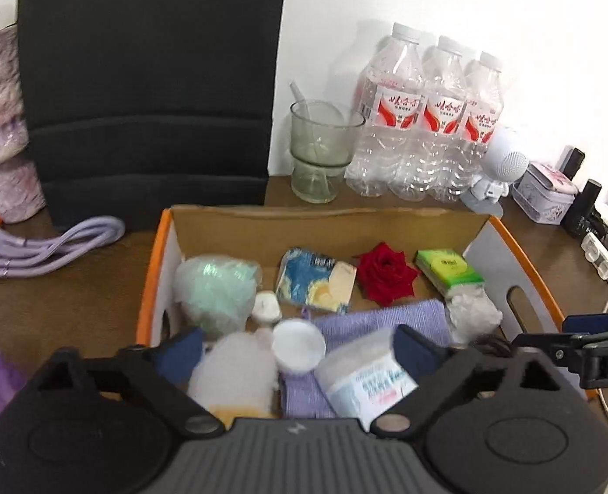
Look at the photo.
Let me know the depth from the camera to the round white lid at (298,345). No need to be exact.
Somewhere near 9 in.

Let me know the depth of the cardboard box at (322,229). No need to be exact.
Somewhere near 12 in.

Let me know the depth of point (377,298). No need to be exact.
Somewhere near 11 in.

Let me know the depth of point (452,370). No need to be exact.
Somewhere near 3 in.

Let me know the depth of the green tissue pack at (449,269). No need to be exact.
Somewhere near 12 in.

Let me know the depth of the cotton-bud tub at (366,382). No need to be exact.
Somewhere near 8 in.

